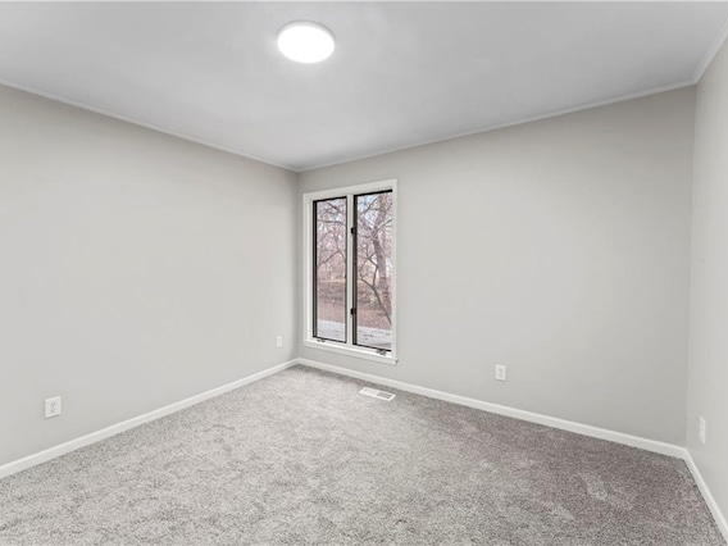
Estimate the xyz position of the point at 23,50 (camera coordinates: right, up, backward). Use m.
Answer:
(-1.72, 1.13, -1.79)

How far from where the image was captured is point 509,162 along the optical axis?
2987 millimetres

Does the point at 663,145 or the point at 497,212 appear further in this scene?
the point at 497,212

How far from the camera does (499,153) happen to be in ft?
9.94

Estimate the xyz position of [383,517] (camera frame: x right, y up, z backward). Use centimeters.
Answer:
(9, -121, -184)

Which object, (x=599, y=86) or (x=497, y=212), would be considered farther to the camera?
(x=497, y=212)

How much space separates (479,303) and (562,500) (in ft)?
4.89

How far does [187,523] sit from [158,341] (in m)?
1.56

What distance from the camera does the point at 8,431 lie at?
2097 millimetres

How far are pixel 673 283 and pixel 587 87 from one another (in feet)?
4.39

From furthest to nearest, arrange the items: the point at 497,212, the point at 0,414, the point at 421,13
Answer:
1. the point at 497,212
2. the point at 0,414
3. the point at 421,13

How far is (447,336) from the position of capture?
131 inches

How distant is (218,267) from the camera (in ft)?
11.0

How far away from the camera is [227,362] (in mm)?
3470

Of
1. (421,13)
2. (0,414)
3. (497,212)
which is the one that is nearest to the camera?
(421,13)

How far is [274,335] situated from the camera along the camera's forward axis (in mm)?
4010

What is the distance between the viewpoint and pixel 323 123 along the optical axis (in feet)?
9.41

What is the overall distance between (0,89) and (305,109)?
5.86 ft

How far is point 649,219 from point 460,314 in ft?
4.73

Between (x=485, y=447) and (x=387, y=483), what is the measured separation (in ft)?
2.59

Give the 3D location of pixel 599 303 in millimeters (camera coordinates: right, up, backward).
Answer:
(1621, -208, -2648)

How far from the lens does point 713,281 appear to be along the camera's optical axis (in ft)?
6.53
